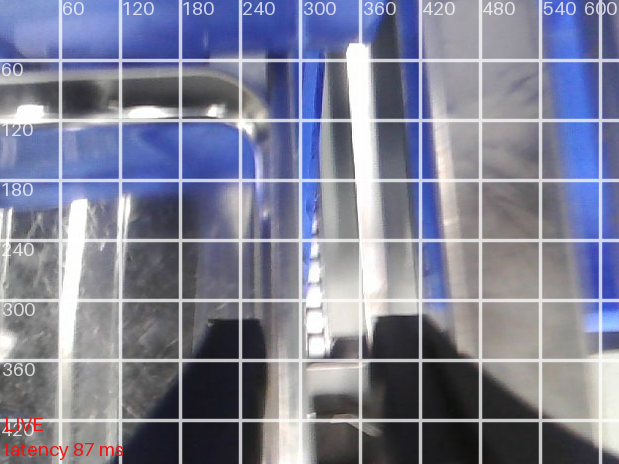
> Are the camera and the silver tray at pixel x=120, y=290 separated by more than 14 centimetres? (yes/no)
Yes.
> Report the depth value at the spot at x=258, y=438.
Roughly 8.2 centimetres.
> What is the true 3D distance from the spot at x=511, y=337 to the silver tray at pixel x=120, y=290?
Roughly 16.6 centimetres.
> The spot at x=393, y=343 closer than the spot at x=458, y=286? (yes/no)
Yes.
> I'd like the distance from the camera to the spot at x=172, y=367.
Roughly 21.6 centimetres.
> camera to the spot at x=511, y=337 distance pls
Roughly 19.3 centimetres.
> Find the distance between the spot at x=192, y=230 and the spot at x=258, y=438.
Roughly 15.1 centimetres.
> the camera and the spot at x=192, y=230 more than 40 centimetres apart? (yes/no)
No.
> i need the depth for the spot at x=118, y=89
Roughly 22.0 centimetres.
